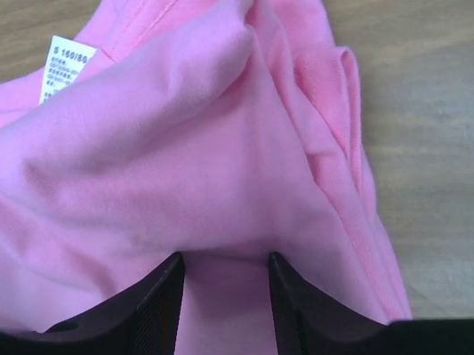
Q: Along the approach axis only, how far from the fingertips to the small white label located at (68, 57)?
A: Roughly 7.5 centimetres ahead of the tips.
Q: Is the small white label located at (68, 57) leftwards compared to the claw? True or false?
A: True
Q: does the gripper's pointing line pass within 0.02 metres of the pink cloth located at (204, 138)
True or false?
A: False
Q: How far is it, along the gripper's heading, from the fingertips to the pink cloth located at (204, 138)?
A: Around 2.4 centimetres to go.
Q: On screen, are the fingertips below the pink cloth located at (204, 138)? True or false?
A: True.
